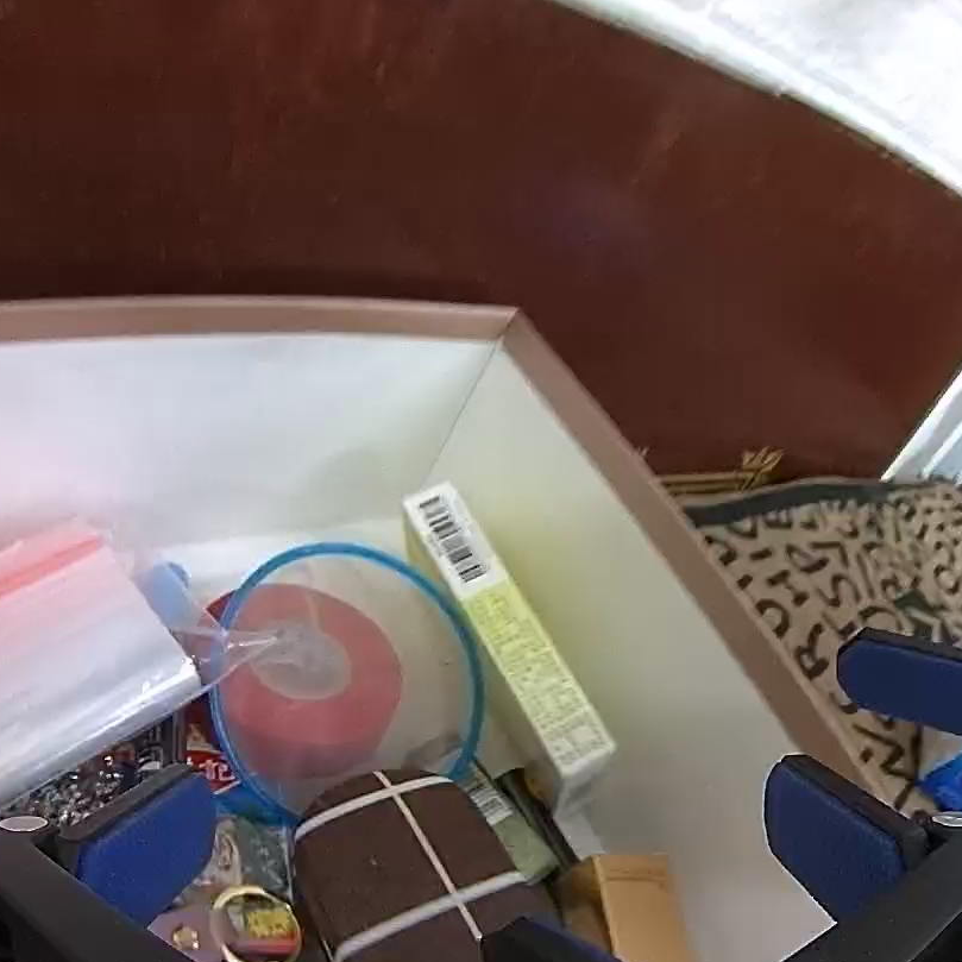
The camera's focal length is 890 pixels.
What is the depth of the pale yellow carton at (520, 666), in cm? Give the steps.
Real size ~ 12.0 cm
Edges: (423, 491), (586, 785)
Size in the image = sqrt((586 - 423)**2 + (785 - 491)**2) = 336 px
Distance = focal length * real size / size in the image = 890 * 12.0 / 336 = 31.8 cm
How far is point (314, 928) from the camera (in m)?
0.238
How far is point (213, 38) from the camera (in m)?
0.204
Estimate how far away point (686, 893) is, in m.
0.295
